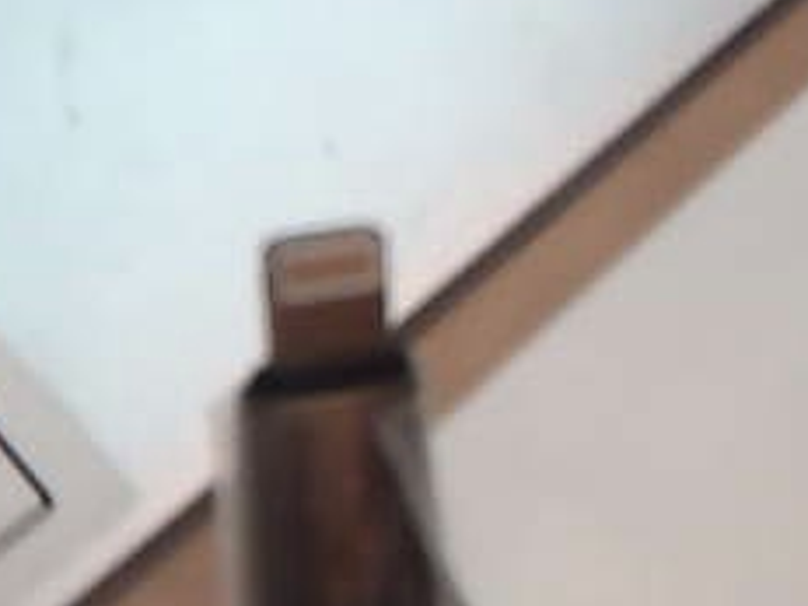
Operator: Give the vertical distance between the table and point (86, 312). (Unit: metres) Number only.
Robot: 0.019
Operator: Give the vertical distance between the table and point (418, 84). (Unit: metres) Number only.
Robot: 0.019
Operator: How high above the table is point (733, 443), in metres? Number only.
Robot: 0.000
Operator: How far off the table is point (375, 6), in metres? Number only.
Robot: 0.019
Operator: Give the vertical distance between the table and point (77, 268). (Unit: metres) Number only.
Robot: 0.019
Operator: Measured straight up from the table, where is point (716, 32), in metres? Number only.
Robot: 0.019
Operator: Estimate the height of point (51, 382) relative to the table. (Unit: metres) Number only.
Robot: 0.019
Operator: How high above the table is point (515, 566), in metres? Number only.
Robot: 0.000
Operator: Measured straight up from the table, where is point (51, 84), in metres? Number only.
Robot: 0.019
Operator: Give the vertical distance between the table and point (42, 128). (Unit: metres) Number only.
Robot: 0.019
